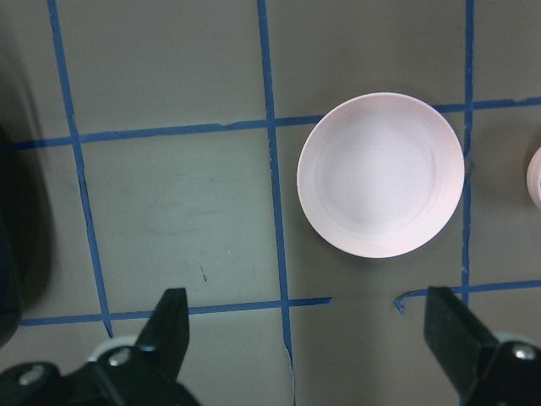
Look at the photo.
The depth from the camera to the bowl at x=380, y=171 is 48.8 cm.
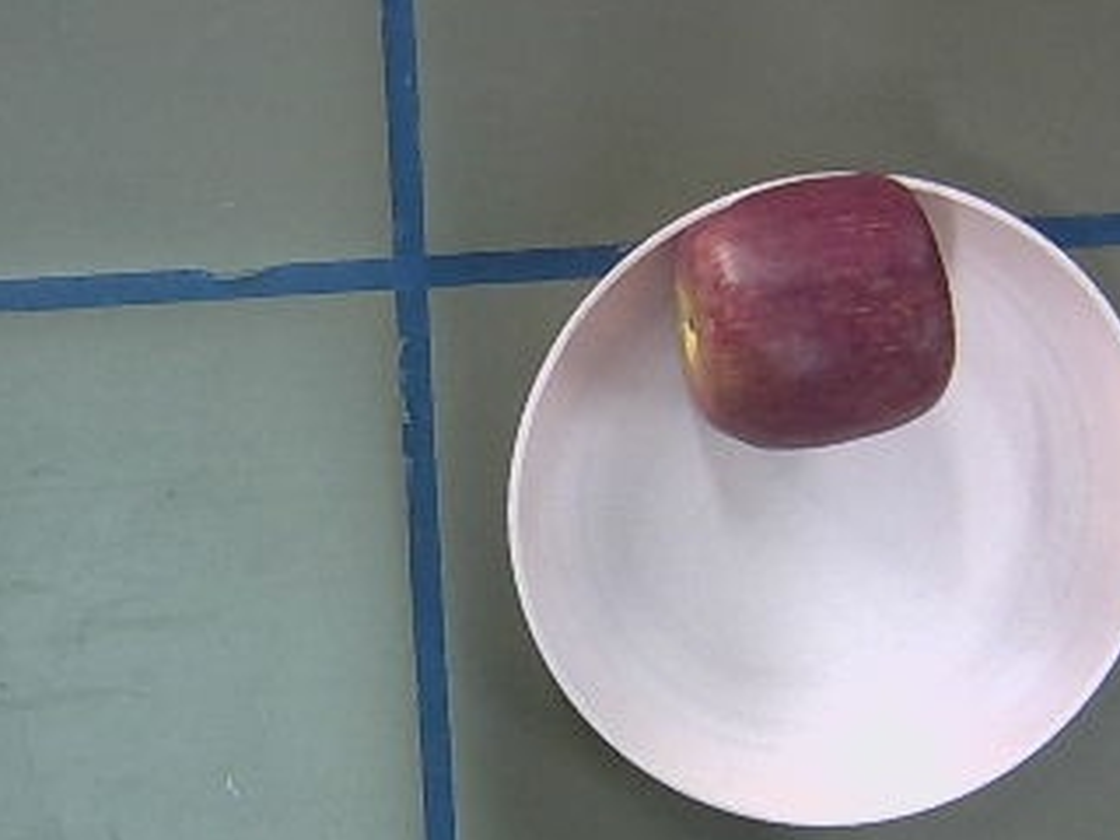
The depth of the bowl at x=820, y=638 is 52.0 cm.
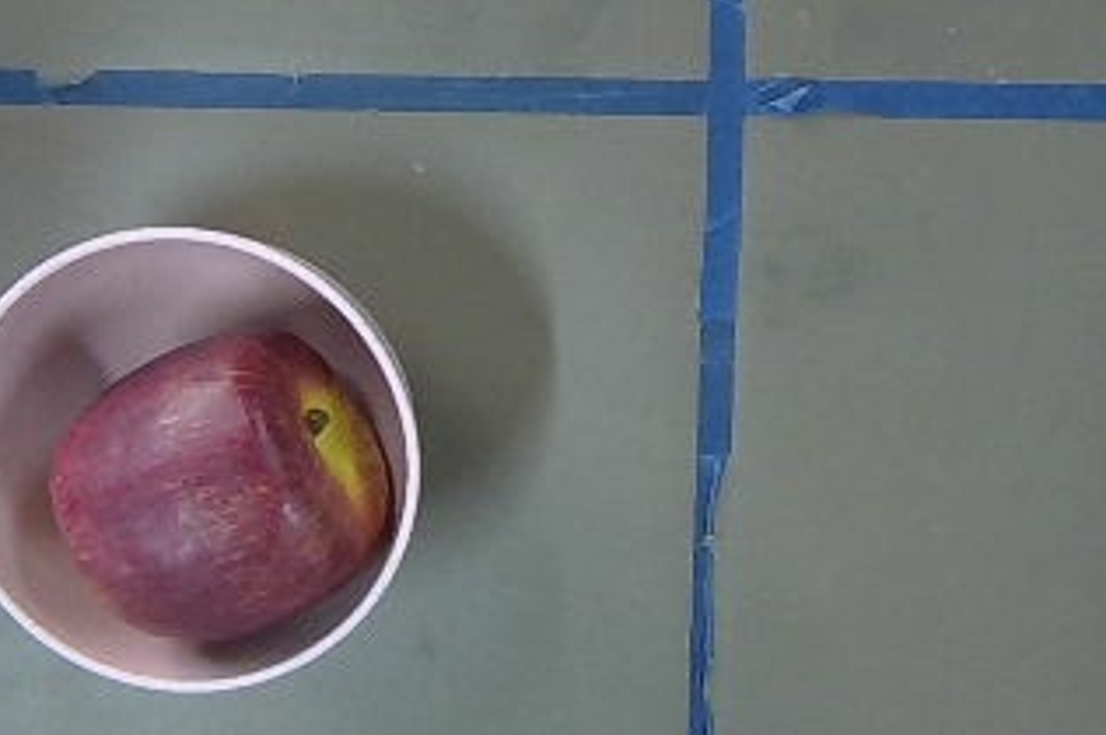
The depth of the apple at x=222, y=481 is 38.8 cm.
